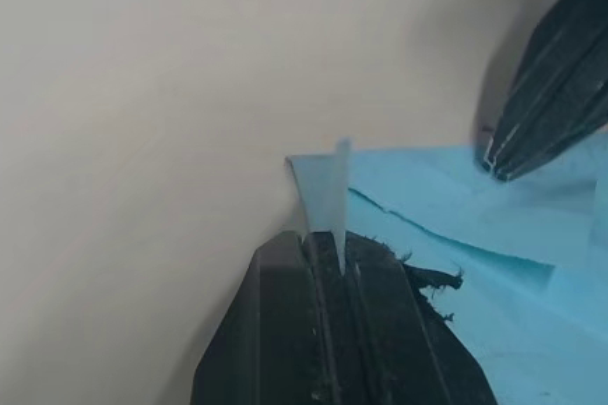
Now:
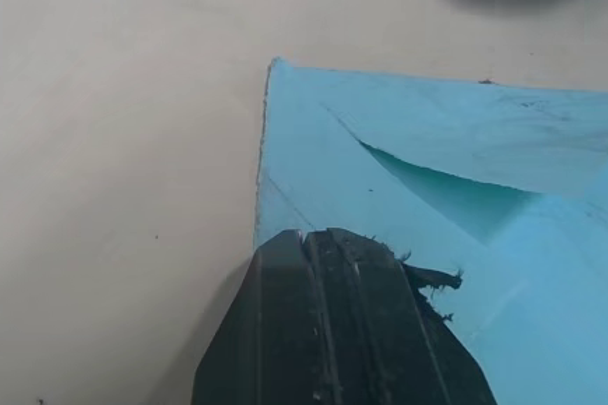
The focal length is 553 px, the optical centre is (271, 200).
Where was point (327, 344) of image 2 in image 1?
on the gripper
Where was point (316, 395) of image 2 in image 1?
on the gripper
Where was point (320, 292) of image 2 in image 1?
on the gripper
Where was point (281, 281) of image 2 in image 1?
on the gripper
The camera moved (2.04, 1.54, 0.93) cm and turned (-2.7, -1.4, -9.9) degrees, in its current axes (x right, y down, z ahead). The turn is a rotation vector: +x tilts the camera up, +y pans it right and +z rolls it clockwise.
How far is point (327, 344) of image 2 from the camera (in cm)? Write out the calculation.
Match in image 1: it moves with the camera, so can't triangulate
Depth ≈ 6.2 cm
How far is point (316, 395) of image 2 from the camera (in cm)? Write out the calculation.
Match in image 1: it moves with the camera, so can't triangulate
Depth ≈ 5.6 cm
